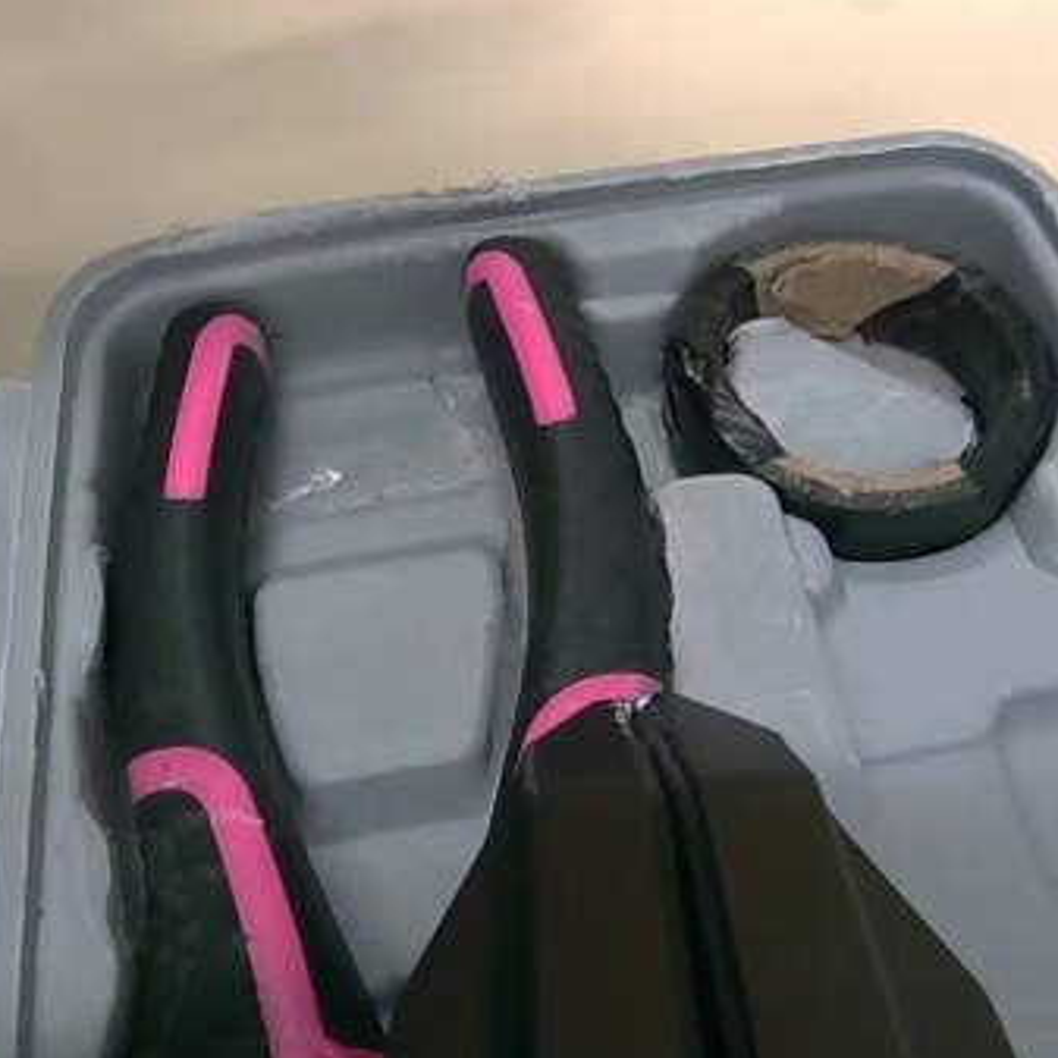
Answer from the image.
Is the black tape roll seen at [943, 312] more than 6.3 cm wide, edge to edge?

Nope.

